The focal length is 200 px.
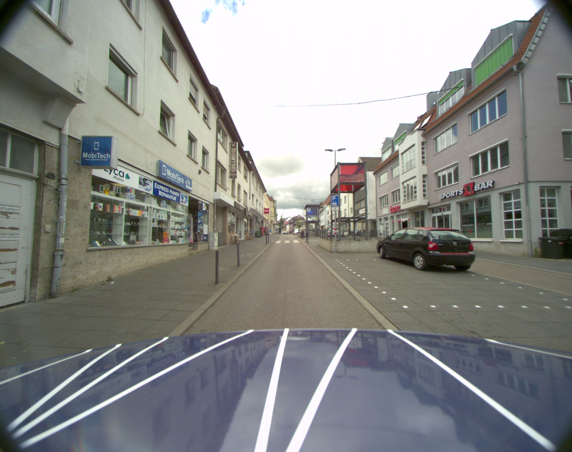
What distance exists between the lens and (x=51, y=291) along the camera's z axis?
3.90m

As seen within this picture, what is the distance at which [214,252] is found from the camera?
1194cm

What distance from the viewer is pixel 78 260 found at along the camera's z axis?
4524 mm

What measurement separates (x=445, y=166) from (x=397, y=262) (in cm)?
1192

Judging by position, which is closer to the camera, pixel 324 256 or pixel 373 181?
pixel 324 256

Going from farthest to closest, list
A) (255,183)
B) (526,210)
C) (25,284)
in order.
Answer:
(255,183), (526,210), (25,284)

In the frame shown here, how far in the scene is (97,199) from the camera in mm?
5015

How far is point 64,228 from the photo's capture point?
4.21 metres

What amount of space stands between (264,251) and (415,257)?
9.47 meters

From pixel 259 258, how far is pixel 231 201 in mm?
6125

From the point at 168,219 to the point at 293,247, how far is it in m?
9.66

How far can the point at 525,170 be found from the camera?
10.4 meters

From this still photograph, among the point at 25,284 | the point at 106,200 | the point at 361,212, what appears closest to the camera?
the point at 25,284

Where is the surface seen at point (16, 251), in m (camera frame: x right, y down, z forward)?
(-4.86, 0.42, 3.61)

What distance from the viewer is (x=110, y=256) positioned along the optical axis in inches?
210

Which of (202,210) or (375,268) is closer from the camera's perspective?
(375,268)

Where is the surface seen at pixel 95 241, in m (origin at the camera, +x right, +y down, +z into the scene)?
(-4.88, 0.34, 5.12)

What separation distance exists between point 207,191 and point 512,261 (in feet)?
52.5

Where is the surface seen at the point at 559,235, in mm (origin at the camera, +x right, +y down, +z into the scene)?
(13195, 335, 9747)

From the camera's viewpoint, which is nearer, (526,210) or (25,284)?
(25,284)

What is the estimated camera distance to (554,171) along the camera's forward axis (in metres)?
10.3

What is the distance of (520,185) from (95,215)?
18.2m

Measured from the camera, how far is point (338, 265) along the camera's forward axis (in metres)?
8.25
